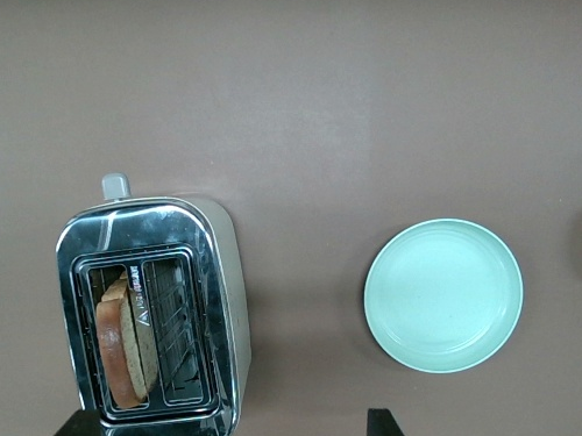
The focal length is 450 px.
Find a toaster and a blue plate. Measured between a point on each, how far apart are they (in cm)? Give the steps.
Toaster: pixel (161, 254), depth ≈ 40.5 cm
Blue plate: pixel (442, 290), depth ≈ 58.0 cm
Offset in the image plane ≈ 32.7 cm
Depth offset = 58.0 - 40.5 = 17.5 cm
Total distance = sqrt(offset in the image plane^2 + depth offset^2) = sqrt(32.7^2 + 17.5^2) = 37.1 cm
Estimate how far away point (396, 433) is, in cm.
13.1
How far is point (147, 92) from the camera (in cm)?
57.1
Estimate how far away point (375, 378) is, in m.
0.604
